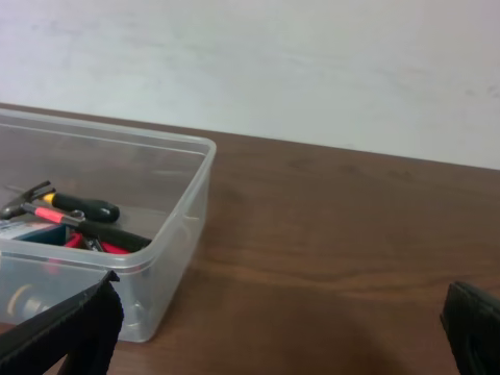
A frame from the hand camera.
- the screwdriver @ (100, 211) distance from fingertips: 34.1 centimeters.
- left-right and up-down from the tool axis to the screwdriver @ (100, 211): Left 20.0 centimeters; down 11.0 centimeters.
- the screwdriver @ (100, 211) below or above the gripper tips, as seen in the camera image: Above.
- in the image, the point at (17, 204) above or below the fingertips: Above.
